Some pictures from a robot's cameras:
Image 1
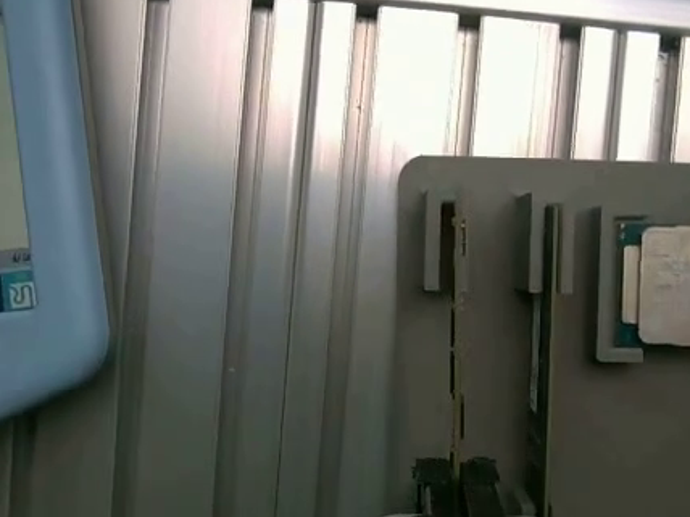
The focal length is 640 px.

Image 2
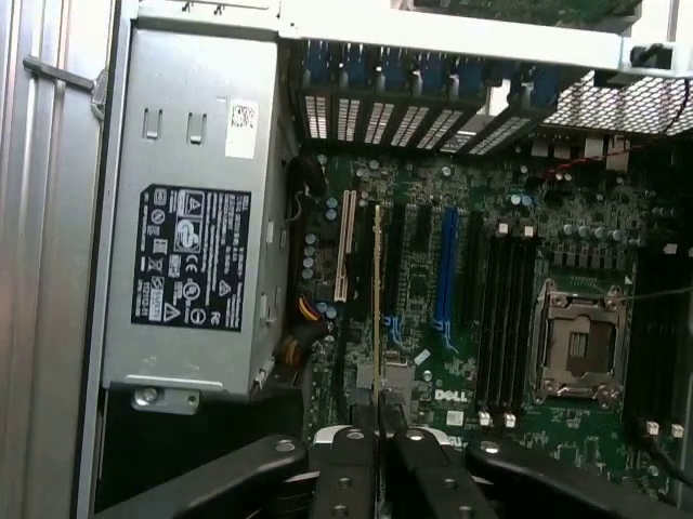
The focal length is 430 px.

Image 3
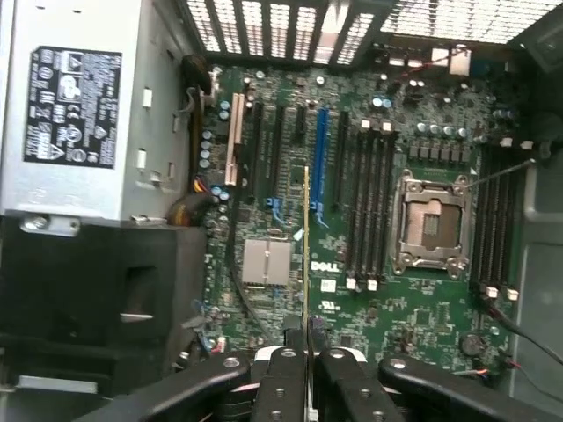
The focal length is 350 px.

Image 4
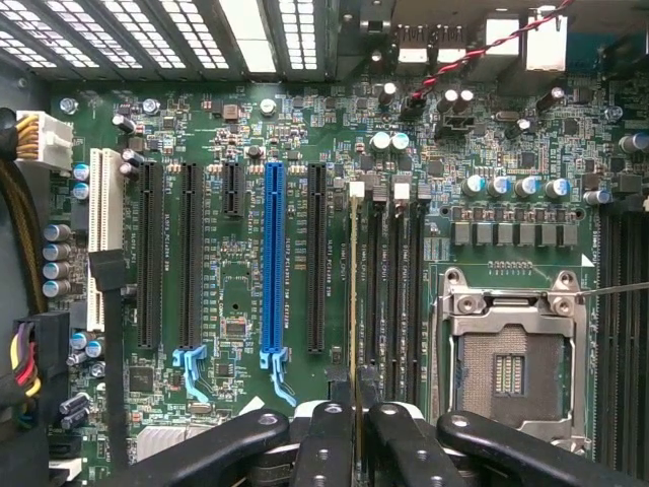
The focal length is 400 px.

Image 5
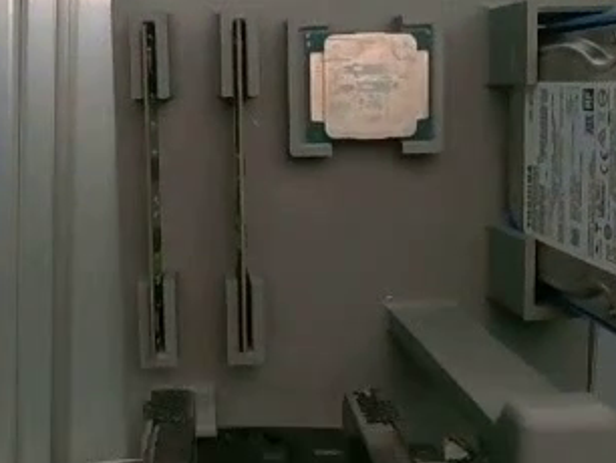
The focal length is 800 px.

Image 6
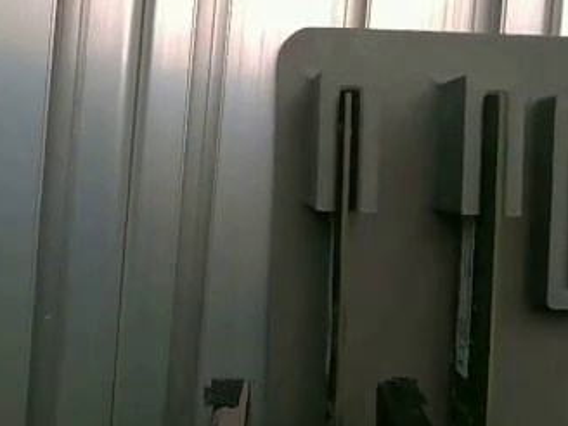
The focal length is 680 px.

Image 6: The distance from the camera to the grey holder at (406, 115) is 19.1 centimetres.
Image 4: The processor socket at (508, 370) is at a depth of 19.4 centimetres.
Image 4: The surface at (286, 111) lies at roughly 19.9 centimetres from the camera.
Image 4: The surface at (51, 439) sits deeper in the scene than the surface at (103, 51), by 2.6 centimetres.
